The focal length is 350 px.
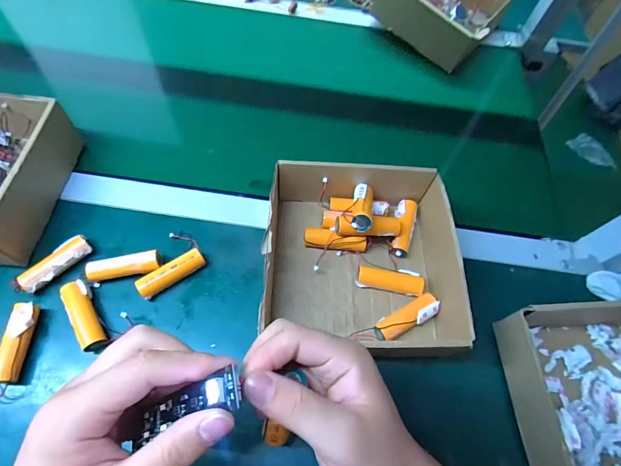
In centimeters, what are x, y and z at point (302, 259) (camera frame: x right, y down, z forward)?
(-1.0, 3.1, 40.9)

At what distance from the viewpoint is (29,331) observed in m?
0.34

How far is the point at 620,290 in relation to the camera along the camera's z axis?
393mm

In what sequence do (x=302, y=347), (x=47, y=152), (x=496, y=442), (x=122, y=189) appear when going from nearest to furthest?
1. (x=302, y=347)
2. (x=496, y=442)
3. (x=47, y=152)
4. (x=122, y=189)

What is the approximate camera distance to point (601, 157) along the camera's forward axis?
169.0 cm

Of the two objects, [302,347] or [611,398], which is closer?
[302,347]

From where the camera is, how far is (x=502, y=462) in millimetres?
345

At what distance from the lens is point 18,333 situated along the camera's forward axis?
33.1cm

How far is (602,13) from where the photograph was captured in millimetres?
614

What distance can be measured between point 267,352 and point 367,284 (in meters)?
0.20

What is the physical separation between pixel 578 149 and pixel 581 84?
342 mm

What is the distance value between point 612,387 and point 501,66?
0.63 meters

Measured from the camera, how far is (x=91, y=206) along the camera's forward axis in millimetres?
427

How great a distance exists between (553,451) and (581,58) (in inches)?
27.89

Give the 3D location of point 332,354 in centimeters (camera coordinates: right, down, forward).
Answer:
(1.4, 7.7, 22.3)

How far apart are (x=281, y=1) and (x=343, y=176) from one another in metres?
0.45

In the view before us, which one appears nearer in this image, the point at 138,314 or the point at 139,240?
the point at 138,314

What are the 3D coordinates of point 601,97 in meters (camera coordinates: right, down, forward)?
(1.378, -0.640, 1.663)

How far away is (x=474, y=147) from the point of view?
0.91 meters

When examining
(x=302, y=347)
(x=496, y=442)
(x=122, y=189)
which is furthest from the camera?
(x=122, y=189)

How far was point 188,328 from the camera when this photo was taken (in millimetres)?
361

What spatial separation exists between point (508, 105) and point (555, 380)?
0.62 metres
